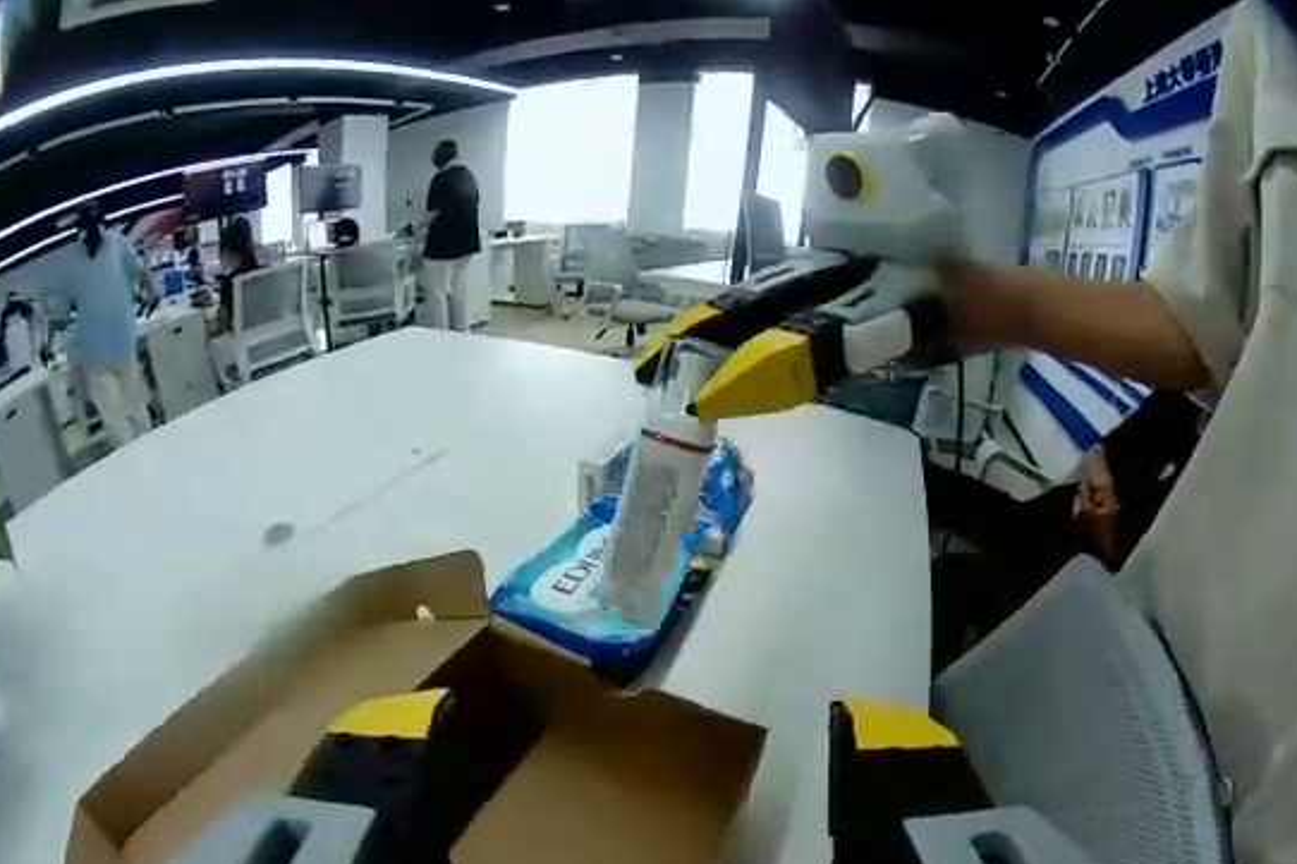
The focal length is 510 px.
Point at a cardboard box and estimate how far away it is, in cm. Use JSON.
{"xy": [587, 862], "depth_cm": 20.7}
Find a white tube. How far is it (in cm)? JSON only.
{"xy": [673, 448], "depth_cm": 18.9}
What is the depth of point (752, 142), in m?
0.887
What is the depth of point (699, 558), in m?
0.446
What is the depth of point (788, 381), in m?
0.178
